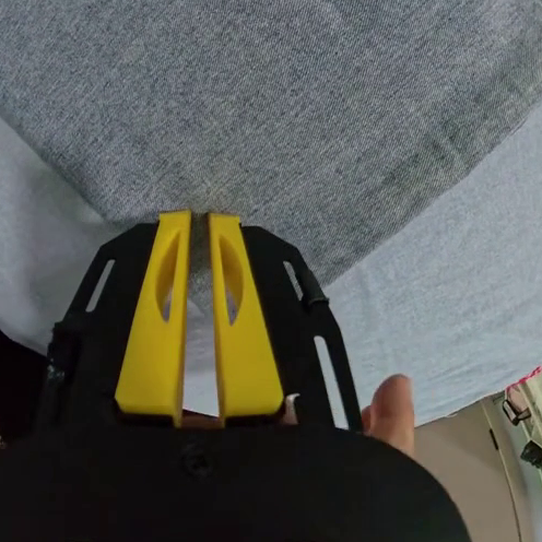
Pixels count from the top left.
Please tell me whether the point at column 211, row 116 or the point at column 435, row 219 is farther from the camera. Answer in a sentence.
That's the point at column 435, row 219.
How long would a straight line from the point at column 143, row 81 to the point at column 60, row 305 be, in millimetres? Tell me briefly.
Estimated: 222 mm.
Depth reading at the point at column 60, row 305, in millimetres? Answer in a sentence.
I'd say 241 mm.
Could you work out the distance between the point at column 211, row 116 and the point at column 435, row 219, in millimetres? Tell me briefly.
Approximately 151 mm.
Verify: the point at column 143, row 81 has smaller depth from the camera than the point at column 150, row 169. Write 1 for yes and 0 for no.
1
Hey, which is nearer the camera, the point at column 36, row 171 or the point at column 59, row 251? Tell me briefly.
Going with the point at column 36, row 171.
